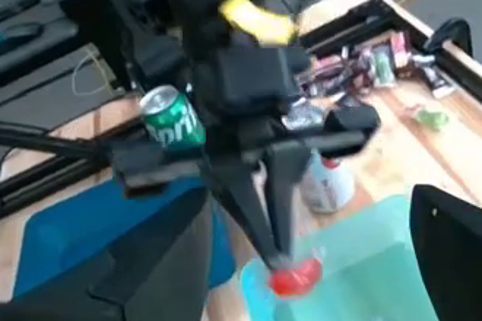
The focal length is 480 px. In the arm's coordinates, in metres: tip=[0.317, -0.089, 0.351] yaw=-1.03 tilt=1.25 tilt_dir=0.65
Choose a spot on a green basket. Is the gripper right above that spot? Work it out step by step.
Green basket: pixel (345, 285)
Going straight down, the gripper lands: below the picture
Offset right in the picture ≈ -0.053 m
Offset up in the picture ≈ 0.195 m
Picture right, in the arm's axes = (cos(yaw), sin(yaw)) = (cos(-1.03), sin(-1.03)) = (0.515, -0.857)
Picture up, in the arm's axes = (-sin(yaw), cos(yaw)) = (0.857, 0.515)
Move = offset right × picture right + offset up × picture up = -0.053 × (0.515, -0.857) + 0.195 × (0.857, 0.515) = (0.140, 0.146) m
New position = tip + move = (0.317, -0.089) + (0.140, 0.146) = (0.457, 0.057) m
Distance to move = √(0.140² + 0.146²) = 0.202 m
Lined up (within 0.02 m)? 0.202 ≥ 0.02, so no
